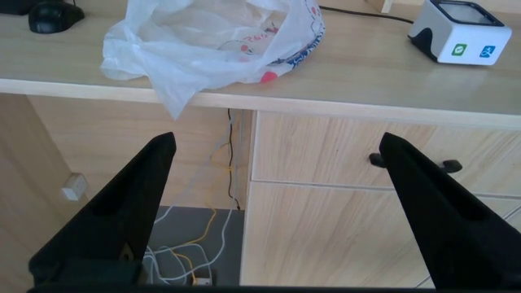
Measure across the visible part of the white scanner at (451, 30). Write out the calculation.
Physical size ~ 13.7 cm
Endpoints: (419, 13), (499, 55)
Size in the image = sqrt((499 - 419)**2 + (55 - 13)**2) = 90 px
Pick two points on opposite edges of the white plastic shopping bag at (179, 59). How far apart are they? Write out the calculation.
Physical size ~ 23.6 cm
Endpoints: (102, 59), (303, 59)
Size in the image = 303 - 102 = 201 px
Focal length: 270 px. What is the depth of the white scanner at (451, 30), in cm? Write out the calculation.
Depth = focal length * physical size / size in the image = 270 * 13.7 / 90 = 41.1 cm
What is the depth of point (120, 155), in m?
1.037
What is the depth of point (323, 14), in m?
0.566
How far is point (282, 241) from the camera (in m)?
0.537
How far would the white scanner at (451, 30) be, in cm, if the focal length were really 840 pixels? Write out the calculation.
Depth = focal length * physical size / size in the image = 840 * 13.7 / 90 = 127.9 cm
